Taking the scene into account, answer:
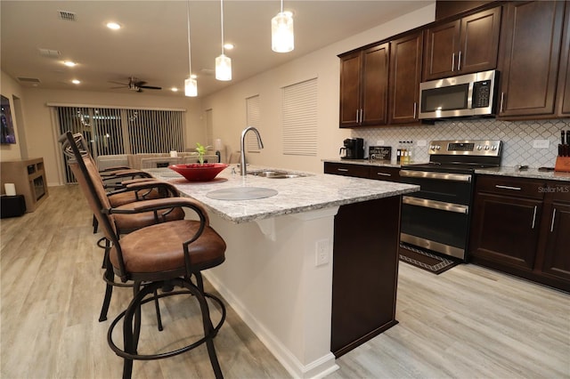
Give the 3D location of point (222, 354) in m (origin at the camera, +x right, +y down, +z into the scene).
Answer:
(-0.34, 0.90, 1.56)

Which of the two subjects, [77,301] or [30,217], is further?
[30,217]

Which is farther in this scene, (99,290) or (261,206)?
(99,290)

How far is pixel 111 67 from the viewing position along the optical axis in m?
5.61

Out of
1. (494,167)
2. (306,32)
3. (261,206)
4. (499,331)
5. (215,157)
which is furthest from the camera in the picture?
(215,157)

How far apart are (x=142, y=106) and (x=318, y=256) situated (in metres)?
9.35

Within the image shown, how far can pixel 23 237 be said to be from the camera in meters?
3.55

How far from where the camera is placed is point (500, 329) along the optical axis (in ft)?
5.82

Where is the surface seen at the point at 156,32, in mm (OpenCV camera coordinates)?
(-1765, -2156, 3938)

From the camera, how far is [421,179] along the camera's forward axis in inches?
116

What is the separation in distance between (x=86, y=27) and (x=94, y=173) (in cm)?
353

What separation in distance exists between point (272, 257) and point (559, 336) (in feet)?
5.82

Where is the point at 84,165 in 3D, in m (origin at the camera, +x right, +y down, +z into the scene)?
(-0.73, -0.09, 1.04)

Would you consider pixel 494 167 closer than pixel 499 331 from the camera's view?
No

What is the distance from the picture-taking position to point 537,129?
2.63 meters

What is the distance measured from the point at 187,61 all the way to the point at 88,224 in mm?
3315

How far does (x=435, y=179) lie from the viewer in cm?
282

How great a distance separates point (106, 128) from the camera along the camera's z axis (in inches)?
341

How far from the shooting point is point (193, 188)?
173 centimetres

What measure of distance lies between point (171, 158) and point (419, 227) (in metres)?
3.87

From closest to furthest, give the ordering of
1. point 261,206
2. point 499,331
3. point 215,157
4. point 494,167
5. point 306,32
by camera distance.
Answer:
point 261,206, point 499,331, point 494,167, point 306,32, point 215,157

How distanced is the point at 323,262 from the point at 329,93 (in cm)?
379

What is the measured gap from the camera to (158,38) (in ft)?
13.7
